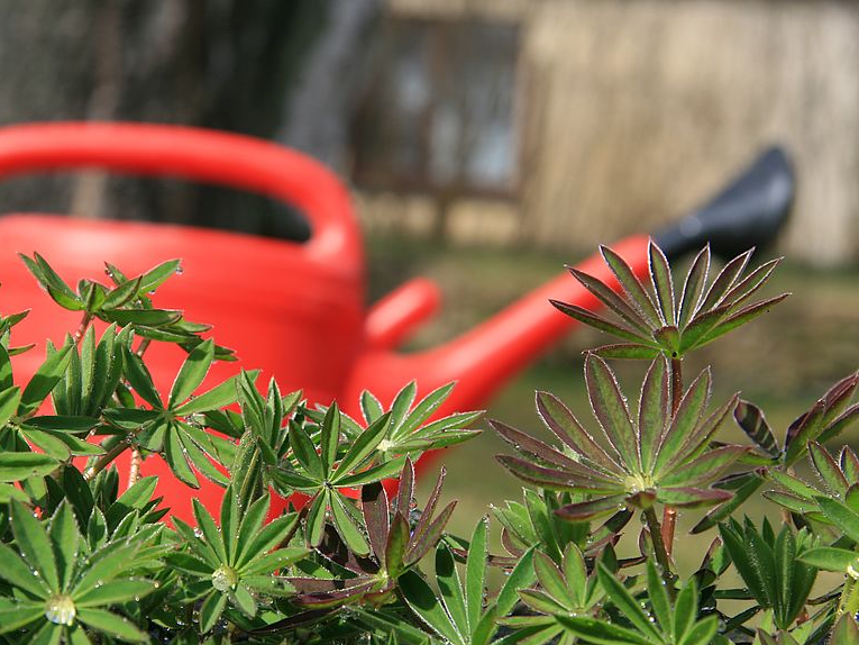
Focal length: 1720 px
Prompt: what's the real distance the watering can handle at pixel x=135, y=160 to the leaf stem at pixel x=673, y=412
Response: 0.733 m

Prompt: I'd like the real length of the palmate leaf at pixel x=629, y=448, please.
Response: 0.069 m

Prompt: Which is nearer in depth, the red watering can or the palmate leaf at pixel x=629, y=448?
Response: the palmate leaf

